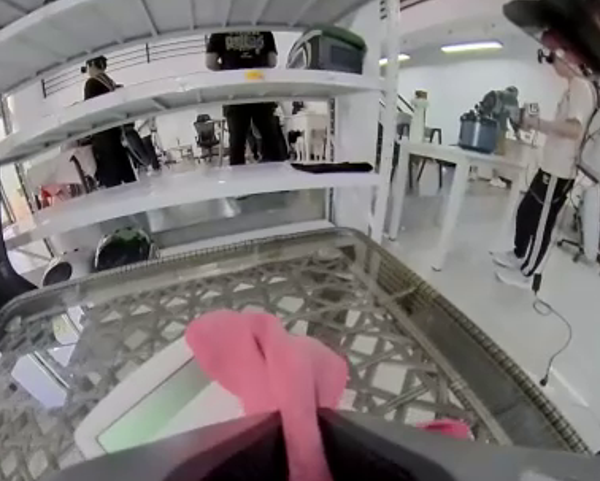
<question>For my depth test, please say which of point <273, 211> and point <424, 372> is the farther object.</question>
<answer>point <273, 211></answer>
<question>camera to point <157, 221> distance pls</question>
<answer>5.0 feet</answer>
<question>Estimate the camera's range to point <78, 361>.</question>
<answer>0.6 feet</answer>
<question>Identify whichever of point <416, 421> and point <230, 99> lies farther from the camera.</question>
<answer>point <230, 99></answer>
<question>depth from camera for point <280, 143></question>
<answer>6.6 feet</answer>
